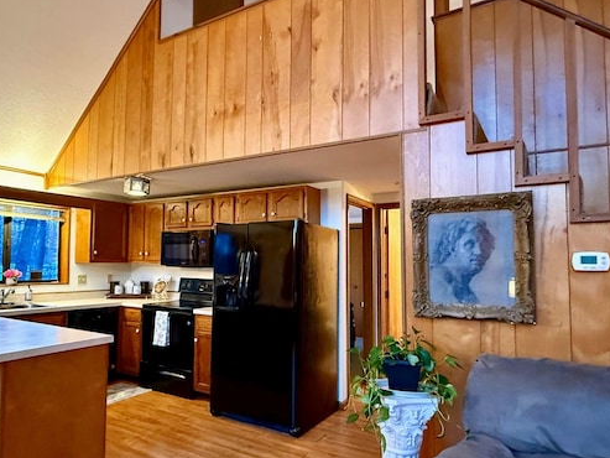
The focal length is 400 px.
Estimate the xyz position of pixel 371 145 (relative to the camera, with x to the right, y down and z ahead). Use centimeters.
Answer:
(46, -57, 285)

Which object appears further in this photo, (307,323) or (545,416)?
(307,323)

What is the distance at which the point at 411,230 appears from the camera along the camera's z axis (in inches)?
96.4

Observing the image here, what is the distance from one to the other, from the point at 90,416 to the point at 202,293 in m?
2.44

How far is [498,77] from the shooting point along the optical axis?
3.51 metres

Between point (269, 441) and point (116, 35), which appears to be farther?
point (116, 35)

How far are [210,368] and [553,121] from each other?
351 cm

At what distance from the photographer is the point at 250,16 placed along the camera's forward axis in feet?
10.6

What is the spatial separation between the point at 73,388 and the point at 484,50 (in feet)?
13.1

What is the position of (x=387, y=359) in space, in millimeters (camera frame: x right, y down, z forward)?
(409, 652, 2019)

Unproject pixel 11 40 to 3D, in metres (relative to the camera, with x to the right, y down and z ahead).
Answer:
(-2.42, -1.56, 3.23)

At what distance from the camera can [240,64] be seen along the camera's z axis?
325 cm

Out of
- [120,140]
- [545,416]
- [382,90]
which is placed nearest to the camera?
[545,416]

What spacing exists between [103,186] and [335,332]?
3042mm

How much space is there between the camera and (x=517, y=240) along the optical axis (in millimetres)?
2172

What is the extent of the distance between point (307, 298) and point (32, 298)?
3182 mm

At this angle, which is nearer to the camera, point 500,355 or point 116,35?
point 500,355

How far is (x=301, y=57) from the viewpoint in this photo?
118 inches

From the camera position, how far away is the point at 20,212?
4.36 m

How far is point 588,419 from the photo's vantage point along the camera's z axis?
1.68 metres

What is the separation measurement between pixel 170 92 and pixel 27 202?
2156mm

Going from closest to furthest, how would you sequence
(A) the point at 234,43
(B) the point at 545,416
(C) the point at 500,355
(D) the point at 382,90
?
1. (B) the point at 545,416
2. (C) the point at 500,355
3. (D) the point at 382,90
4. (A) the point at 234,43

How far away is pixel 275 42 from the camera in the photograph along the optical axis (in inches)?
122
